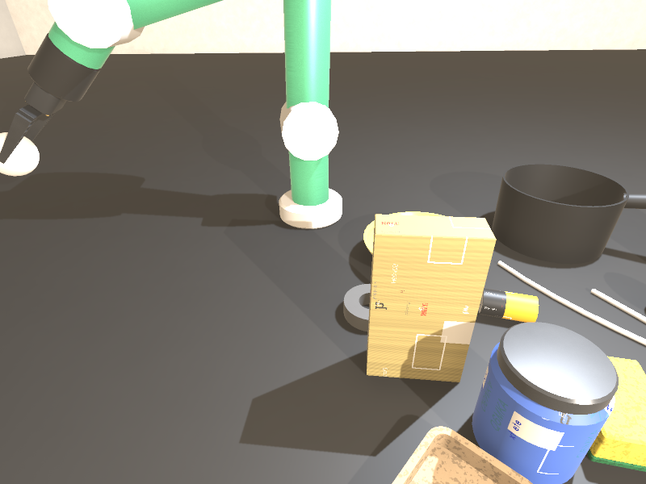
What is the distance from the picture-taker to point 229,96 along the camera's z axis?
1.72m

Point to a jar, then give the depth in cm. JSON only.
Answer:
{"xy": [543, 401], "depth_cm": 26.4}

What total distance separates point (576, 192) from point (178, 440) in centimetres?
69.4

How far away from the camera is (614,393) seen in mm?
260

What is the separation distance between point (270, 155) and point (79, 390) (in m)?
0.74

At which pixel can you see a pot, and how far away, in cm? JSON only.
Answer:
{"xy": [555, 221], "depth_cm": 54.1}

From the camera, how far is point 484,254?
1.024 ft

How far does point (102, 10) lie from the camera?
18.45 inches

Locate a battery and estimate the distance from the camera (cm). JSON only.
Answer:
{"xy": [509, 306], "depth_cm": 45.4}

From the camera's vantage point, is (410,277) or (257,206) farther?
(257,206)

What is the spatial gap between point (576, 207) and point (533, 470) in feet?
1.21

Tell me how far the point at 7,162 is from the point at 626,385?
2.684 feet

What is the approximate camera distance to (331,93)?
1740mm

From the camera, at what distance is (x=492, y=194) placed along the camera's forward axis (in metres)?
0.78

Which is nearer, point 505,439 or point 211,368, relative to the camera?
point 505,439

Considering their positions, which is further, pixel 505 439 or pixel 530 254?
pixel 530 254

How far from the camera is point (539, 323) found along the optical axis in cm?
31.6

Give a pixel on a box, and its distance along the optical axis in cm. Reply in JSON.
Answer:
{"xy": [425, 294], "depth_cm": 33.9}

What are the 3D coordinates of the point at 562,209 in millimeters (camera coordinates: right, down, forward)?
(331, -45, 529)

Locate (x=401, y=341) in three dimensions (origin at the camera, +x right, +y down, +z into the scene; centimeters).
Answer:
(7.7, 9.7, 37.3)

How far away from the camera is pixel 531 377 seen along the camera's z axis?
0.27 meters
